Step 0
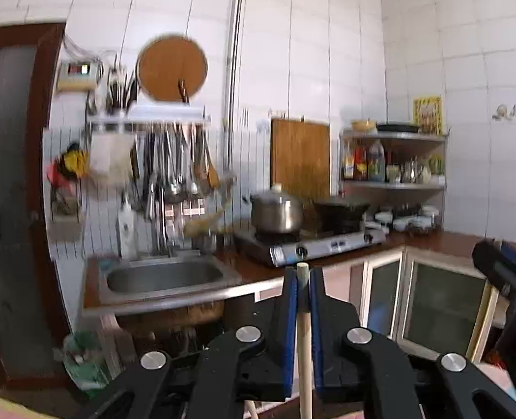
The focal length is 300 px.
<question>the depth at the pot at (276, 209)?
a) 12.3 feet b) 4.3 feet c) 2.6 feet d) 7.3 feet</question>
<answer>b</answer>
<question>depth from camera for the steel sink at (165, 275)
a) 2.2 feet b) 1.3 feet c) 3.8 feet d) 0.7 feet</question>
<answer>c</answer>
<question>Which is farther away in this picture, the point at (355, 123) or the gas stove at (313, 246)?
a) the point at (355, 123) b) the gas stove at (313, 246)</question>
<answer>a</answer>
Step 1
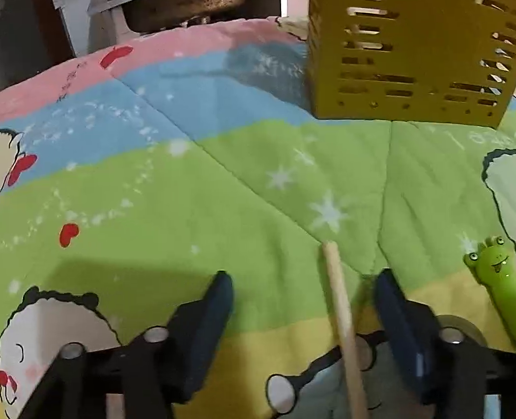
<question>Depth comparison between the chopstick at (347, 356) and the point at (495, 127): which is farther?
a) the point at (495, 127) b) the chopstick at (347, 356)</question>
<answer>a</answer>
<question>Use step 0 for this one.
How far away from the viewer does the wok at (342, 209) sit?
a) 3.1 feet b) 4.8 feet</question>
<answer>b</answer>
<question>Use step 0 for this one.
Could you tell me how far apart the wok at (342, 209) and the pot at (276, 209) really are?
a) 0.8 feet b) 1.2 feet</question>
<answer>b</answer>
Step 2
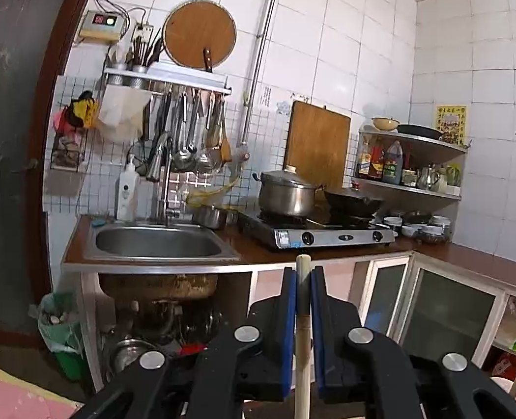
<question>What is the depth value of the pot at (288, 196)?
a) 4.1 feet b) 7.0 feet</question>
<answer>a</answer>
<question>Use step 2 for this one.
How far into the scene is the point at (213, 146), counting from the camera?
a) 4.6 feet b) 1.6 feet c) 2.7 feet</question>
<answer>a</answer>
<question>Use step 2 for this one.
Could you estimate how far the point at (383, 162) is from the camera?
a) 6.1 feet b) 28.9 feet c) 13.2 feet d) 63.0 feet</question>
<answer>a</answer>
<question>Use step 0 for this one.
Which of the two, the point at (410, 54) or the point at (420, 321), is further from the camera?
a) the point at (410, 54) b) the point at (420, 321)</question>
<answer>a</answer>
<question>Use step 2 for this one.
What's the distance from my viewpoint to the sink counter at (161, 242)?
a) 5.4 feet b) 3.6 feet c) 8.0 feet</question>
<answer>b</answer>
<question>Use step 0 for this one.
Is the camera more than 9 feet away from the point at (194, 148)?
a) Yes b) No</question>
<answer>b</answer>
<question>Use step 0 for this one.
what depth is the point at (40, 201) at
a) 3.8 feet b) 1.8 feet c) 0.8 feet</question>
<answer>a</answer>
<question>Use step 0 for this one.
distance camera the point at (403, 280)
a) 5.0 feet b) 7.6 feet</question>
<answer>a</answer>
